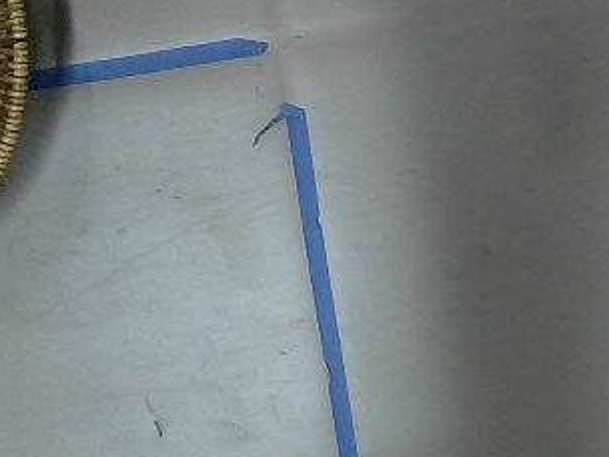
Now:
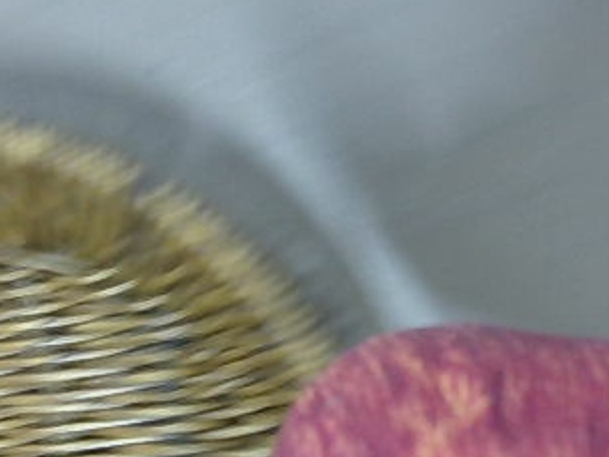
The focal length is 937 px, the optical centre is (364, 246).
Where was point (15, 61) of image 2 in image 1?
out of view
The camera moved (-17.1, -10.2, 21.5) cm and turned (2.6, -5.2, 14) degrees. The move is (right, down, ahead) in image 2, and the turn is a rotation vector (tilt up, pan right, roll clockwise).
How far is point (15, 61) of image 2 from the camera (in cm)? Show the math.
In image 1: out of view, so can't triangulate
Depth ≈ 24.7 cm
